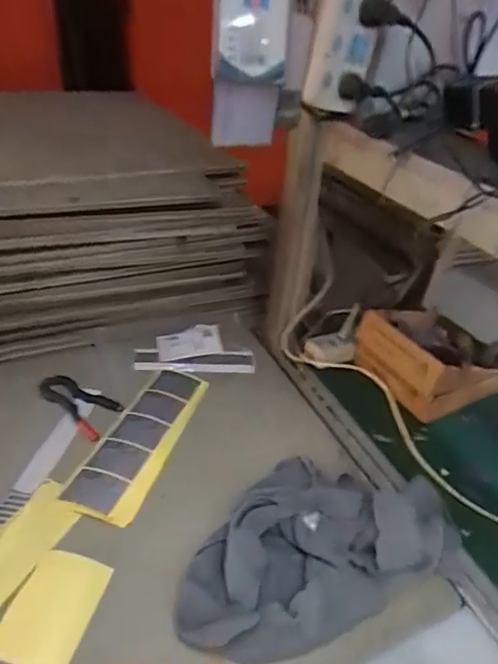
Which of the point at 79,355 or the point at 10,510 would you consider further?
the point at 79,355

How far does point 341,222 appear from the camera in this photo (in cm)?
118.1

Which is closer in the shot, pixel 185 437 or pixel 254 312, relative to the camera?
pixel 185 437

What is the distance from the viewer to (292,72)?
51.4 cm

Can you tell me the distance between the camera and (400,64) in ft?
2.310

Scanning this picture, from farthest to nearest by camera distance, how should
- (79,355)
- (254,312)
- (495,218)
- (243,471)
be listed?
1. (254,312)
2. (79,355)
3. (243,471)
4. (495,218)

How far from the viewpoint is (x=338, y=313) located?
1.056 meters

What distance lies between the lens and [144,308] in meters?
0.878

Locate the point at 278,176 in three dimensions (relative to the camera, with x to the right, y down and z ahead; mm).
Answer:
(51, -267, 850)

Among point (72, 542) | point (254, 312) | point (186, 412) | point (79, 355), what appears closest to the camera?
point (72, 542)

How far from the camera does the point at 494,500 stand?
754 mm

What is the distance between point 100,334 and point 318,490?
0.475m

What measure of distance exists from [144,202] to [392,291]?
0.564 meters

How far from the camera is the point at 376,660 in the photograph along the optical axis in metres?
0.490

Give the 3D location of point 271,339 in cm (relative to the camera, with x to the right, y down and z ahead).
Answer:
(3.9, 1.3, 86.2)

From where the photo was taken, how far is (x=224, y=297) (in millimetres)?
931

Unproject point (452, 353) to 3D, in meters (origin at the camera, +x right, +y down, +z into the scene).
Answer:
(0.328, 0.035, 0.795)

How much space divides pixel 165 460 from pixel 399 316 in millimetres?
515

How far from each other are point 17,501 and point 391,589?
0.443 metres

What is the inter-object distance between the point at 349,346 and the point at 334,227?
429 millimetres

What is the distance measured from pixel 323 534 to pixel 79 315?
0.527 metres

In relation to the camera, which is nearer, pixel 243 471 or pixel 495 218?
pixel 495 218

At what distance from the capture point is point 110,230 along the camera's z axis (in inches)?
29.22
